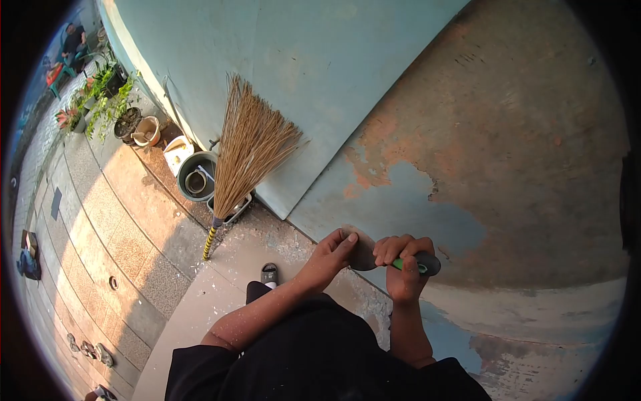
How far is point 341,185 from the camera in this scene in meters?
0.56

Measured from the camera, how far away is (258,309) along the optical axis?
1.092ft

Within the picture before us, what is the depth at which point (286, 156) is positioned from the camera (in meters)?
0.50

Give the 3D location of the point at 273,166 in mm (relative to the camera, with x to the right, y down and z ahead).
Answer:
(-134, -99, 546)

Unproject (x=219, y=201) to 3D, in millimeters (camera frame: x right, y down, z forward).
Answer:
(-393, -5, 718)

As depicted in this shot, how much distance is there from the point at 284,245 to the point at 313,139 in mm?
1109

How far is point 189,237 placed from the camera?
4.015 ft

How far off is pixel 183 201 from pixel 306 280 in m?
1.35

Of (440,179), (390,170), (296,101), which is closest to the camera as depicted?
(440,179)

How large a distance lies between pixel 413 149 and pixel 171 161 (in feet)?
5.43

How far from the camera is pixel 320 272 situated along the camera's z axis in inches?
13.27

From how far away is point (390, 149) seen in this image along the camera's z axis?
0.34 m

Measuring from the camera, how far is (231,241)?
4.279 feet

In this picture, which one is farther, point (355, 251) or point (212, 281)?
point (212, 281)

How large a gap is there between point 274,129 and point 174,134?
144.9 centimetres

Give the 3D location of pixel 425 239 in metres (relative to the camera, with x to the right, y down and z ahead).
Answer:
(0.136, 0.048, 0.245)

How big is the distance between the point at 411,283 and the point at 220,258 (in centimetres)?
134.2

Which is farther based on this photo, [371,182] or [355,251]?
[371,182]

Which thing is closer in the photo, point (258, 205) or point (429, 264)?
point (429, 264)

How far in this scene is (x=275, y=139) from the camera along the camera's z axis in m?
0.47

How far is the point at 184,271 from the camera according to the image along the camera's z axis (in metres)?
1.15

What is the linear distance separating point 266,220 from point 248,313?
1.11 meters

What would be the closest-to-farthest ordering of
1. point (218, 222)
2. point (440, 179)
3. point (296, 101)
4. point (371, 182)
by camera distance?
point (440, 179), point (296, 101), point (371, 182), point (218, 222)
